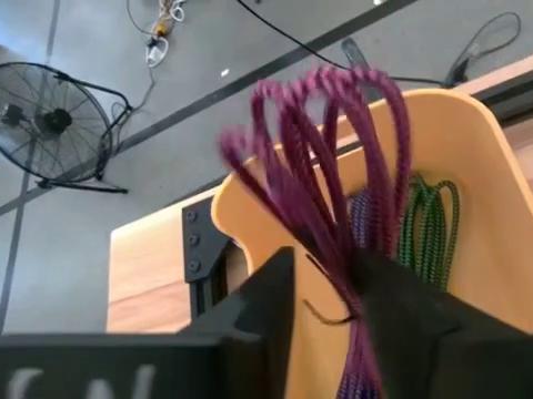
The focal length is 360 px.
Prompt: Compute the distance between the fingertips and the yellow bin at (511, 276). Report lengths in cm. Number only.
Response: 12.9

